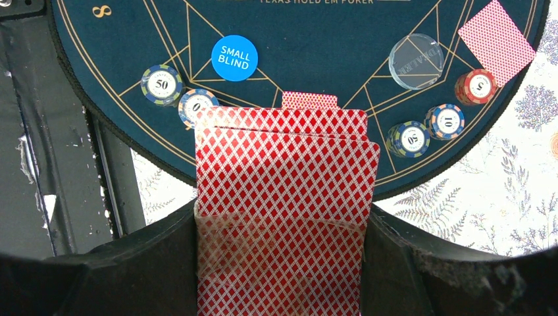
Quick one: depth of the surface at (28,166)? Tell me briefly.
Around 296 mm.

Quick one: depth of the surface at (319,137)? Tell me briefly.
Around 102 mm.

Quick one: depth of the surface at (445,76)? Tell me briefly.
Around 337 mm.

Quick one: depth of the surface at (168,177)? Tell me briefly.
Around 314 mm.

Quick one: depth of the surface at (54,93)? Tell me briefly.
Around 299 mm.

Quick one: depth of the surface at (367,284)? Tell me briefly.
Around 104 mm.

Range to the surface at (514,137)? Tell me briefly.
353 mm.

